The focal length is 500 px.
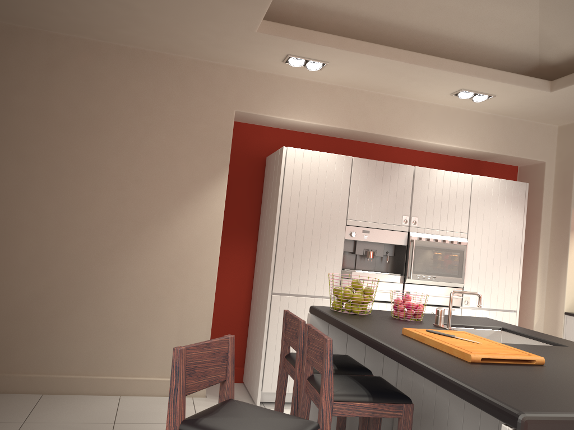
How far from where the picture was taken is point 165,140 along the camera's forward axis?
4400 mm

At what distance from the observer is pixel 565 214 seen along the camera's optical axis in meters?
5.22

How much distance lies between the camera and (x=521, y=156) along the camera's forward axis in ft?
17.5

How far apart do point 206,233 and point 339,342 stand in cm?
168

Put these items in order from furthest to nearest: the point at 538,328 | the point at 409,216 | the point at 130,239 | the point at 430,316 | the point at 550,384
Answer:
the point at 538,328
the point at 409,216
the point at 130,239
the point at 430,316
the point at 550,384

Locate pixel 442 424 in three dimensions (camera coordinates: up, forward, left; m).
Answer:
(-1.24, 2.91, -0.91)

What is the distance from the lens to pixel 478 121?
205 inches

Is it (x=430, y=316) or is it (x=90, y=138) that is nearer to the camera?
(x=430, y=316)

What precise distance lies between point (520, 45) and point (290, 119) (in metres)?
2.10

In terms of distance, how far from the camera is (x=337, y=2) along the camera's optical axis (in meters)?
3.86

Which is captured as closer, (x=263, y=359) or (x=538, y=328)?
(x=263, y=359)

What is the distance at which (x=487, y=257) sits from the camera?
15.9 ft

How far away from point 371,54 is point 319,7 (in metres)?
0.56

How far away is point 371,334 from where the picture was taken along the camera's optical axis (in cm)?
248

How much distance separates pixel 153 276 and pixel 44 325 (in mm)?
948

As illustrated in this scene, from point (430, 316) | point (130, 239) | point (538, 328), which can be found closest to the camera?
point (430, 316)

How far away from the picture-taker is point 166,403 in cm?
414

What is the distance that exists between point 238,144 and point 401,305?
101 inches

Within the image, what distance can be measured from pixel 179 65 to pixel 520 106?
130 inches

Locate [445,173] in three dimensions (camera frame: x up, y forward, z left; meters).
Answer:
(0.37, 4.75, -1.52)

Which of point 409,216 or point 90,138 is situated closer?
point 90,138

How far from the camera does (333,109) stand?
4.81m

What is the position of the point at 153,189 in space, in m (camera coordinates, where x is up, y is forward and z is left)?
(0.20, 4.36, 1.17)
